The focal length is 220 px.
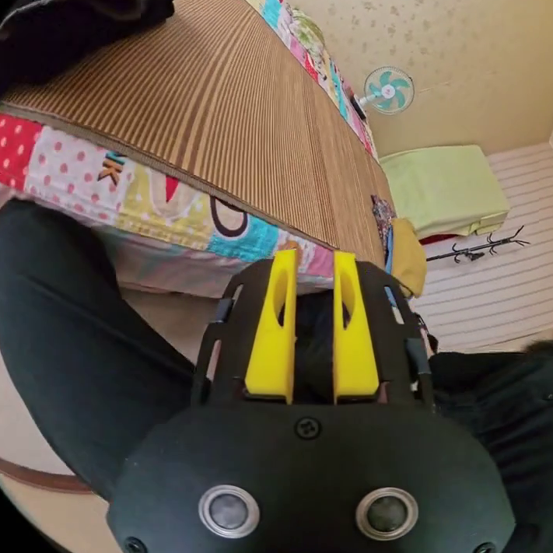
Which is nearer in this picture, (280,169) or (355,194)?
(280,169)

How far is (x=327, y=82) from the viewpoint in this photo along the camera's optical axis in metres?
1.217

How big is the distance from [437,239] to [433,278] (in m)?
0.654

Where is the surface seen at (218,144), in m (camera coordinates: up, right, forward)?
(0.274, -0.135, 0.410)

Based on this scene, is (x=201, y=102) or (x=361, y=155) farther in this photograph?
(x=361, y=155)

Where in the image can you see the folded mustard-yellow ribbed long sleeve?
(408,257)

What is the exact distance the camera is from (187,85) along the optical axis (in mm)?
359

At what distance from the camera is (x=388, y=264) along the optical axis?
3.883 ft

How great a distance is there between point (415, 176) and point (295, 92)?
273.1 cm

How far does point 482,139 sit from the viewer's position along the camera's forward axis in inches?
76.76

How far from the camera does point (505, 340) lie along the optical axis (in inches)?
82.77

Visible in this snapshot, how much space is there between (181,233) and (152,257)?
0.307ft

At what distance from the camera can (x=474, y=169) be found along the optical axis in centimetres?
208.7

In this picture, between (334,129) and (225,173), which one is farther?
(334,129)

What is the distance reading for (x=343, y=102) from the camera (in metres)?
1.434

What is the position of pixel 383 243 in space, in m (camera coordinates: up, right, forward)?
(0.204, 0.676, 1.258)

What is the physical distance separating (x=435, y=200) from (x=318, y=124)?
8.395ft

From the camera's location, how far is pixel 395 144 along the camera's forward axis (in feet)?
8.353
